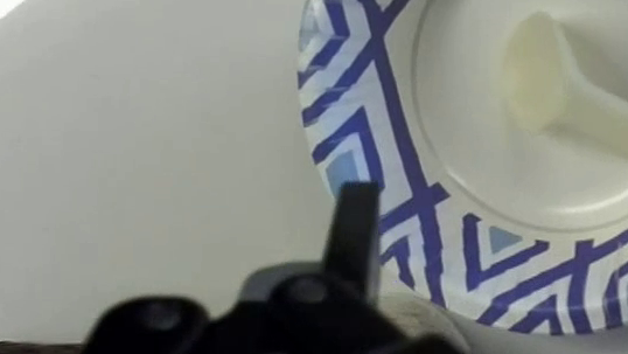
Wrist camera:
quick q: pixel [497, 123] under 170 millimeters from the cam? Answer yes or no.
no
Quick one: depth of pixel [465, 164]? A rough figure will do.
276 millimeters
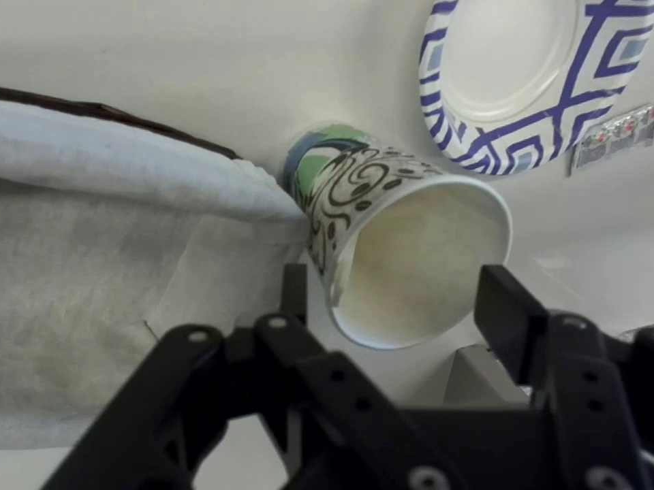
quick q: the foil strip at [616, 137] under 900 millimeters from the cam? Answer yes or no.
yes
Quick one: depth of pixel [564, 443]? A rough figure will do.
78 millimeters
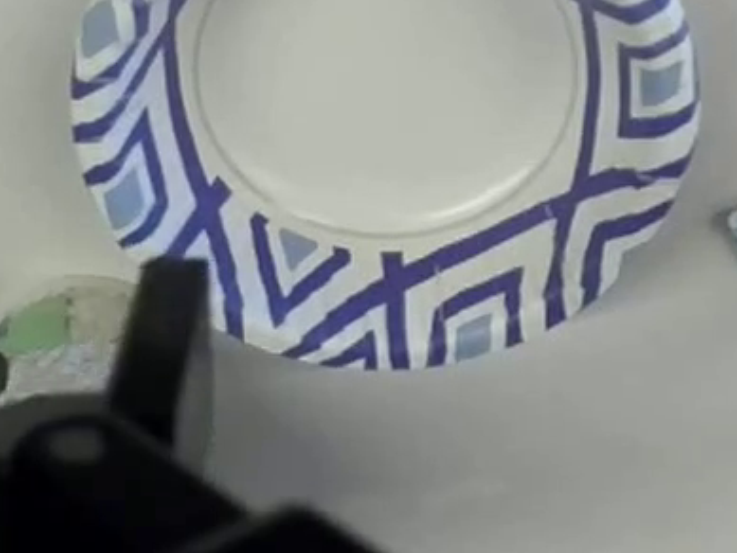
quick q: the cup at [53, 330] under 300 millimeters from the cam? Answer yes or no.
no
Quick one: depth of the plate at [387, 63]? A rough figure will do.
354 millimeters
